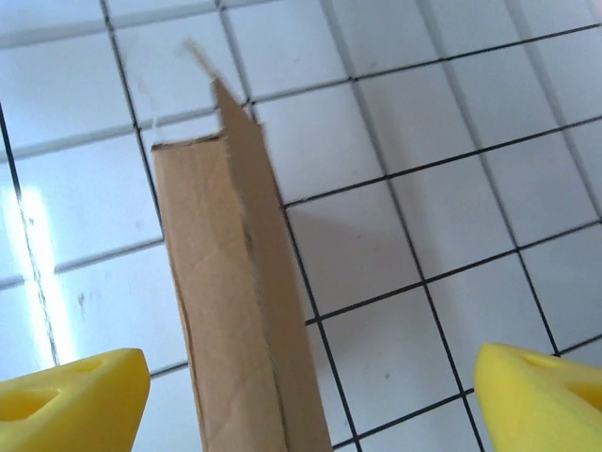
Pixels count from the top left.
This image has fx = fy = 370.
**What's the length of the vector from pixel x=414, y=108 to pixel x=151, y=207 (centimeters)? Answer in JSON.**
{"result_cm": 25.7}

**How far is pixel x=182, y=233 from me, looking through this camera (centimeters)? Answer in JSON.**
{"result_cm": 15.8}

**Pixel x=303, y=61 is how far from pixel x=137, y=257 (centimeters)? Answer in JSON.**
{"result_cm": 23.0}

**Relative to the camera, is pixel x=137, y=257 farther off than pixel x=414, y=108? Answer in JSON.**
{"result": false}

